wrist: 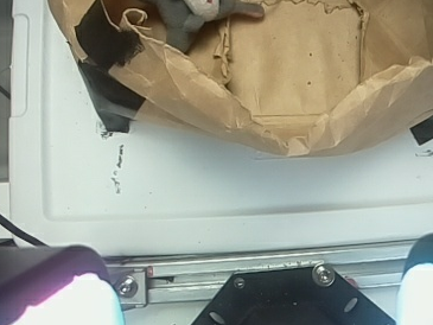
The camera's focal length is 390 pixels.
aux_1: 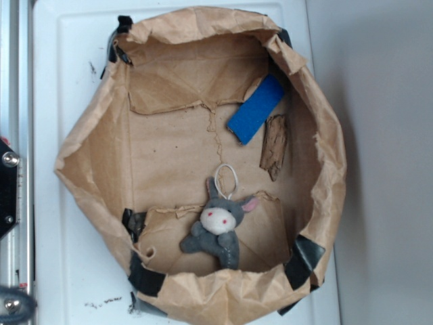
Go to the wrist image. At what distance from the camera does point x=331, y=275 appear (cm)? 26.4 cm.
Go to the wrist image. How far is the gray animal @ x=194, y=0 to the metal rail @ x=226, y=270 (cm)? 18.8 cm.
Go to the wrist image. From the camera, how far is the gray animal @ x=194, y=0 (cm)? 25.4 cm.
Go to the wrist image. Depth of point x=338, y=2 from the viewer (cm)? 28.6 cm.
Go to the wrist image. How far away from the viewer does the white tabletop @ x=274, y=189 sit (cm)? 28.8 cm.
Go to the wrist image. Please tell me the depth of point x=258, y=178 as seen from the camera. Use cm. 28.8 cm.
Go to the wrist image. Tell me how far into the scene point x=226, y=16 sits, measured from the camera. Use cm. 28.3 cm.
